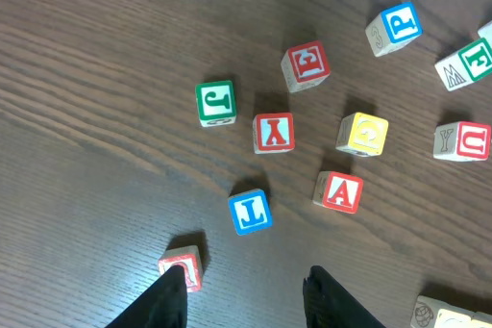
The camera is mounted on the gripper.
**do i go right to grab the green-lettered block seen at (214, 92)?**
no

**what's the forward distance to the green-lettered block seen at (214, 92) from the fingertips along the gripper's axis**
The green-lettered block seen at (214, 92) lies ahead of the gripper tips, along the gripper axis, by 0.183 m.

